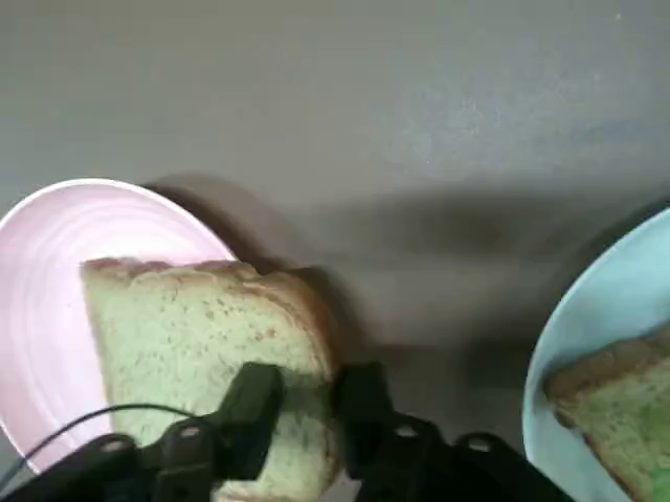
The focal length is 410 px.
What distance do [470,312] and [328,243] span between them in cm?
7.2

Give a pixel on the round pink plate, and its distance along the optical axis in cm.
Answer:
(42, 261), 23.9 cm

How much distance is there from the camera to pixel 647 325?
148 millimetres

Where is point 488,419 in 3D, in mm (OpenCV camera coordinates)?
(68, 75, 182)

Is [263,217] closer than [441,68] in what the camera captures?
No

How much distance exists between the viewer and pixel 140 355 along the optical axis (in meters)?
0.179

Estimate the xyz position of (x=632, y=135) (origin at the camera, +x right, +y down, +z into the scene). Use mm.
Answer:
(107, -44, 145)

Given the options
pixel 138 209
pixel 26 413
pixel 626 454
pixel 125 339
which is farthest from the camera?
pixel 26 413

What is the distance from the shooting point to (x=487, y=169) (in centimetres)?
16.4

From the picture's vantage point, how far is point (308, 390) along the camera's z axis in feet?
0.478

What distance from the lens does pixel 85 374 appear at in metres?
0.259

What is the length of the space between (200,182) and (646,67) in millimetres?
195

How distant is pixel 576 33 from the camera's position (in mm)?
146

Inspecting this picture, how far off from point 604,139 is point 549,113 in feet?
0.072

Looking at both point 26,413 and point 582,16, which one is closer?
point 582,16

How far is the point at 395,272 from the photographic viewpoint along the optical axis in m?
0.185

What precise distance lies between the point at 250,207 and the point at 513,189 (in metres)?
0.122

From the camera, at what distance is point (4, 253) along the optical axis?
231 mm
